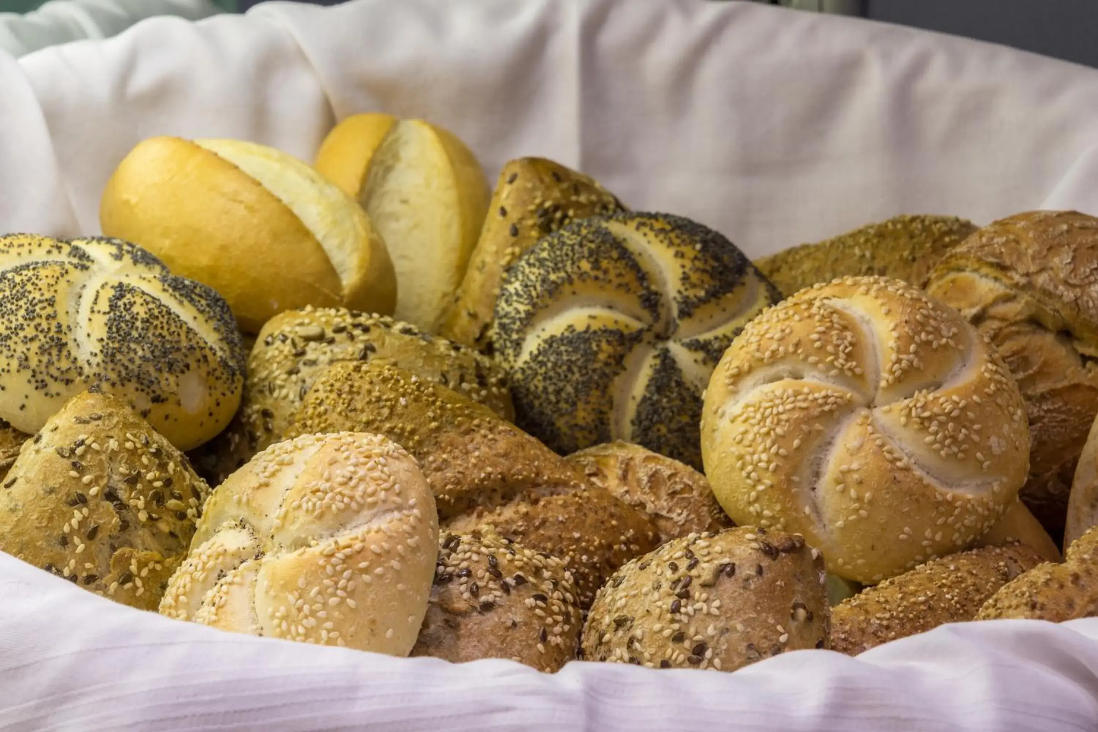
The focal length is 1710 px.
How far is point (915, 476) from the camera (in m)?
0.51
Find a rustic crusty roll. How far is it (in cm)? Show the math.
Position in the image: (484, 470)
Edge pixels: (320, 377), (636, 555)
Size in pixels = sqrt((636 - 320)^2 + (555 - 377)^2) = 363 px
Actual size ≈ 11.5 cm
Depth = focal length * actual size / size in pixels = 1710 * 11.5 / 363 = 54.2 cm
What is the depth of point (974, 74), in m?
0.70
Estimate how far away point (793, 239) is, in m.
0.71
